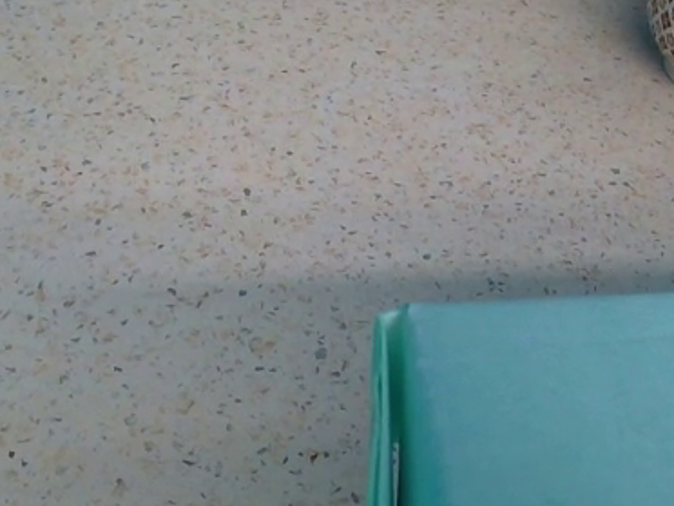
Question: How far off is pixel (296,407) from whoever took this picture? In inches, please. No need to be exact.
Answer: Looks like 9 inches.

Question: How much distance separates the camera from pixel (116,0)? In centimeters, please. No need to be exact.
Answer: It's 38 centimeters away.

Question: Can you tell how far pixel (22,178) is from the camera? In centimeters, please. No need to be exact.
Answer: 30 centimeters from the camera.

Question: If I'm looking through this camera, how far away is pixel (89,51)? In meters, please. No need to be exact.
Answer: I'd say 0.35 meters.

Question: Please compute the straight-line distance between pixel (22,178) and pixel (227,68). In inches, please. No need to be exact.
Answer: 4 inches or so.

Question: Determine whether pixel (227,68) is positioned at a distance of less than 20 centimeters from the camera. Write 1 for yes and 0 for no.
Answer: 0

